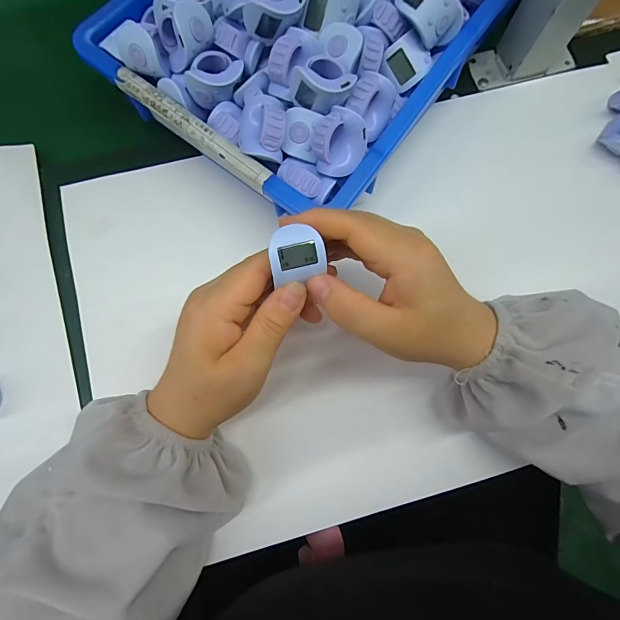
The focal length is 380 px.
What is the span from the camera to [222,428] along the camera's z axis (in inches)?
10.94

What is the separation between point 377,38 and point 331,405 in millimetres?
266

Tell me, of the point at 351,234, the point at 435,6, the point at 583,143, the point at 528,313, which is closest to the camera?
the point at 351,234

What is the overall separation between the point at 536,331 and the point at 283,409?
0.178 meters

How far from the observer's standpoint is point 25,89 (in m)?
1.565

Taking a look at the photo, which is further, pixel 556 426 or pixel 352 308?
pixel 556 426

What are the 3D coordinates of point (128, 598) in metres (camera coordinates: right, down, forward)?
(-0.094, 0.150, 0.198)

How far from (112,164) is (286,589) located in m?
2.096

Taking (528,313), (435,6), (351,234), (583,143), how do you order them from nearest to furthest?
(351,234)
(528,313)
(435,6)
(583,143)

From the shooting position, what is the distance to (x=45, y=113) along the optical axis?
1668mm

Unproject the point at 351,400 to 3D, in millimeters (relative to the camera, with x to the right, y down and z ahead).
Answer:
(32, 70, 293)

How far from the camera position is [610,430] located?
214 millimetres

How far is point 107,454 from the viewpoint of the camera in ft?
0.658

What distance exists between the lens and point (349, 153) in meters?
0.252

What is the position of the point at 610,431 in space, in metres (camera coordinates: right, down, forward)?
(0.169, 0.068, 0.213)

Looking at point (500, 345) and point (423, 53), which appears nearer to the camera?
point (500, 345)

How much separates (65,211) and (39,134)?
1840 millimetres

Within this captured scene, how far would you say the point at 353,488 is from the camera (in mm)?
283

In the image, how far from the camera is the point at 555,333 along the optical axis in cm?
22.0

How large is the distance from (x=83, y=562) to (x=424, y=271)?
9.26 inches

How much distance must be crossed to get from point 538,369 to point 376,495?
149 millimetres

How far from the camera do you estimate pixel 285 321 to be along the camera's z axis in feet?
0.692

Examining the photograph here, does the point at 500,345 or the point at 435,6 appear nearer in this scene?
the point at 500,345
